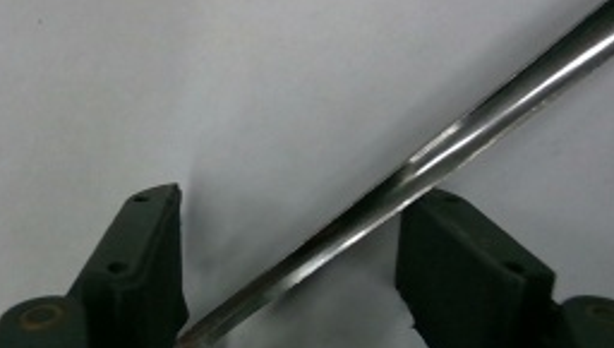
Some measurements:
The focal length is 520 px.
1. What distance is the spot at (x=169, y=87) from the camera at (centimetres)? Round it. Just the number.
11
2. How far is the spot at (x=526, y=123) from where the picture was taken (centimetres)? Round it. Just the number.
11
3. am i right that the spot at (x=490, y=303) is further from camera than the spot at (x=286, y=212)
True or false?
false
